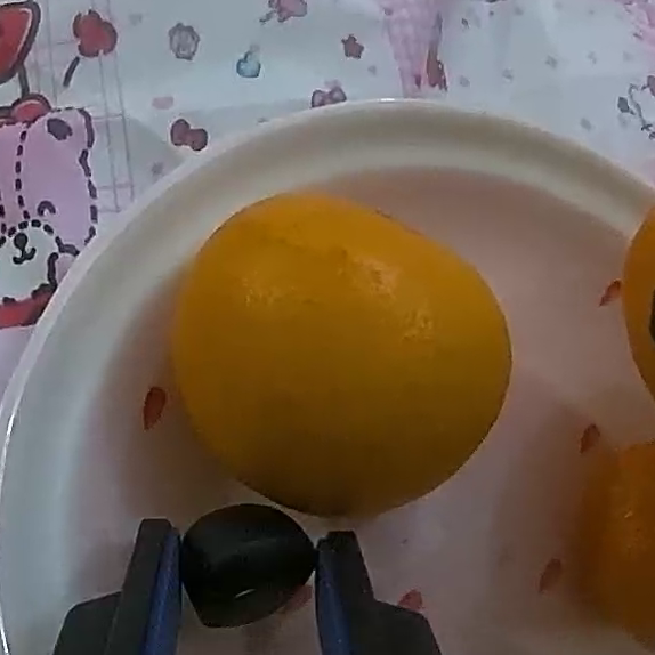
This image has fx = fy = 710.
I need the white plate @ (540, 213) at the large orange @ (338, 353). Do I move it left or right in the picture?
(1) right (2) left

2

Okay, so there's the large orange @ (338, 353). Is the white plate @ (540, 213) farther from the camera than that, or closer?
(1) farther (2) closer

1

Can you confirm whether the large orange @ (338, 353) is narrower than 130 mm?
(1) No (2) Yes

2

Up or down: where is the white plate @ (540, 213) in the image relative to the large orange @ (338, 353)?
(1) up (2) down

1

